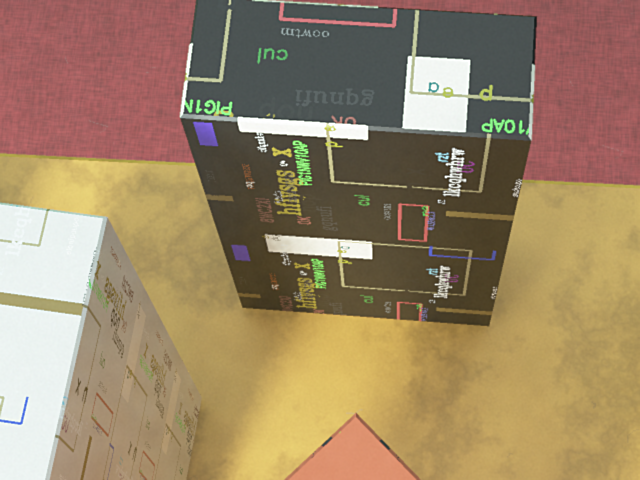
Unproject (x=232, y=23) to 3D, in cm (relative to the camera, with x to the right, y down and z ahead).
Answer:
(-2.3, -5.6, 37.5)

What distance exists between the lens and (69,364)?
0.328 meters

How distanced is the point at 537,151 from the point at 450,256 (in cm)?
104.8

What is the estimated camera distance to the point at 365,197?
1.337 ft

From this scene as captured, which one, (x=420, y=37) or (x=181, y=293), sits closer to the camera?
(x=420, y=37)

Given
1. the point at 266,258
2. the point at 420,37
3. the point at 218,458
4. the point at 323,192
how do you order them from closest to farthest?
the point at 420,37, the point at 323,192, the point at 266,258, the point at 218,458

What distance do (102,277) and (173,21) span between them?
4.039 feet

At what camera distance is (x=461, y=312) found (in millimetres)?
502

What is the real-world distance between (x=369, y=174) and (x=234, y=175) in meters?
0.038

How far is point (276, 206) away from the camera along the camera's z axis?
42.1 centimetres

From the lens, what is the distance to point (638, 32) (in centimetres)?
151.6

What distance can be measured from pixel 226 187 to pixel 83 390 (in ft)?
0.298

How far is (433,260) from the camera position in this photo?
45.3 centimetres

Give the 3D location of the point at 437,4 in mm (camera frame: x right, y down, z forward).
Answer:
(125, -250, 1538)

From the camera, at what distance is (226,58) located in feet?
1.218

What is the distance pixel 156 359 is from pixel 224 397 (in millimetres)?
93

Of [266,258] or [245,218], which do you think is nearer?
[245,218]

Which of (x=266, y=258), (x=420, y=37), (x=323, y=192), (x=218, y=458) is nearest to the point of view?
(x=420, y=37)

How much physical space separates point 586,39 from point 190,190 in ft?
3.441

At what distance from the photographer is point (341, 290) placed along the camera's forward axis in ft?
1.611

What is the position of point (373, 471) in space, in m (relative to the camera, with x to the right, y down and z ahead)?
(0.010, 0.045, 0.281)

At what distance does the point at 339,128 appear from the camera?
14.34 inches

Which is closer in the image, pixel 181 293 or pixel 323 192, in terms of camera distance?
pixel 323 192
